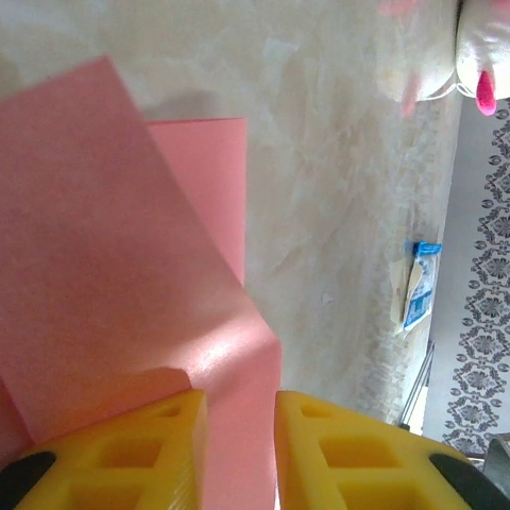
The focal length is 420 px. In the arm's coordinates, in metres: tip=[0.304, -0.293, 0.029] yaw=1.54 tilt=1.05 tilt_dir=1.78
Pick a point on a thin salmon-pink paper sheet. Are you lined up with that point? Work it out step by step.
Thin salmon-pink paper sheet: at (100, 296)
Spot straight below the gripper: (207, 399)
Gap right in the picture ≈ -0.026 m
Gap up in the picture ≈ 0.033 m
Picture right, in the arm's axes = (cos(yaw), sin(yaw)) = (cos(1.54), sin(1.54)) = (0.031, 1.000)
Picture up, in the arm's axes = (-sin(yaw), cos(yaw)) = (-1.000, 0.031)
Move = gap right · picture right + gap up · picture up = -0.026 · (0.031, 1.000) + 0.033 · (-1.000, 0.031) = (-0.034, -0.025) m
Target = tip + move = (0.304, -0.293) + (-0.034, -0.025) = (0.270, -0.318) m
Distance to move = √((-0.034)² + (-0.025)²) = 0.042 m
Lined up (within 0.02 m)? 0.042 ≥ 0.02, so no
